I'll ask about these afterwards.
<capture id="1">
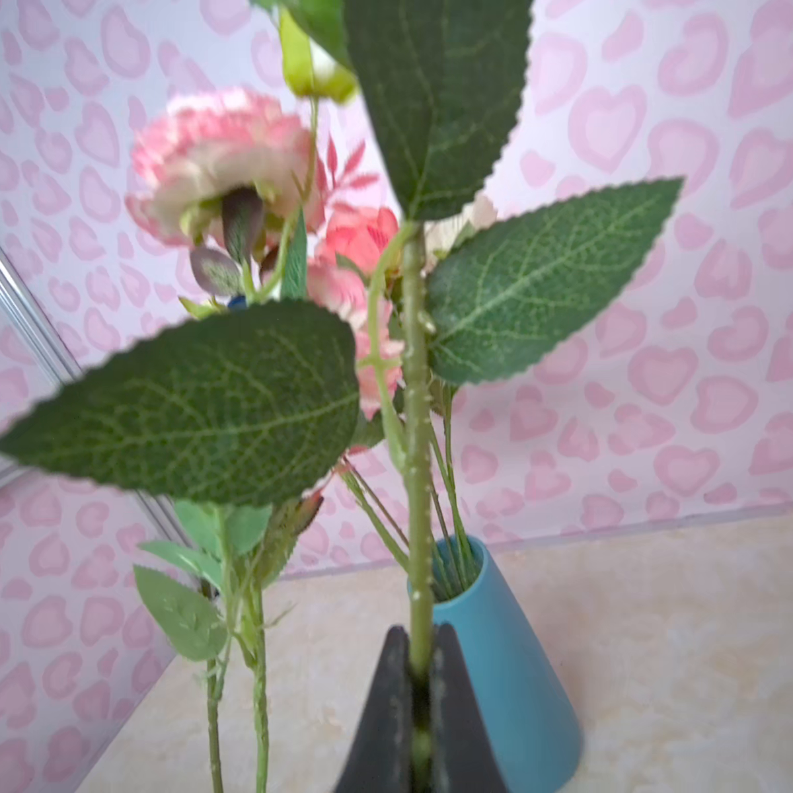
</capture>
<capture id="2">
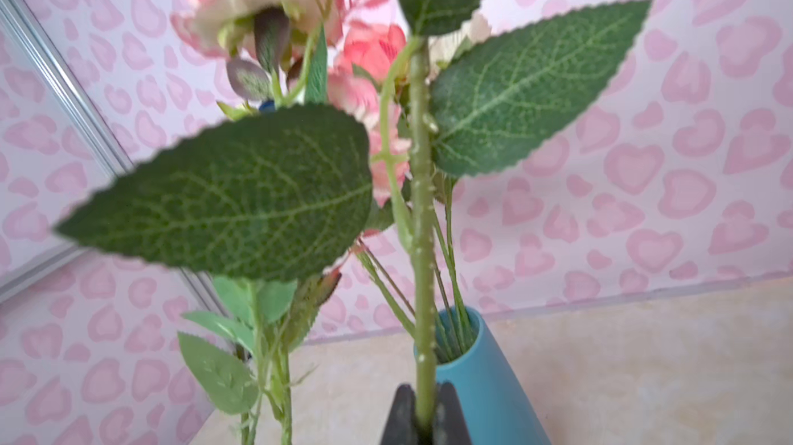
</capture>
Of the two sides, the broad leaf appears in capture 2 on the left.
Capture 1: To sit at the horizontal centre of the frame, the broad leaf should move right.
